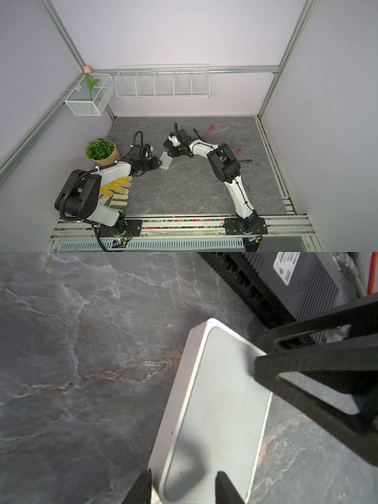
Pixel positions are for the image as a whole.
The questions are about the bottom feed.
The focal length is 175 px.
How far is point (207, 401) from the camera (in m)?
0.10
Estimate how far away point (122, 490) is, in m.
0.10
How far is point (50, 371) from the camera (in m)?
0.09
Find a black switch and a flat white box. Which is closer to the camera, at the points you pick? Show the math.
Black switch: at (305, 276), depth ≈ 14.4 cm
Flat white box: at (219, 413), depth ≈ 10.7 cm
Comparison: 10.7 < 14.4
Closer to the camera: flat white box
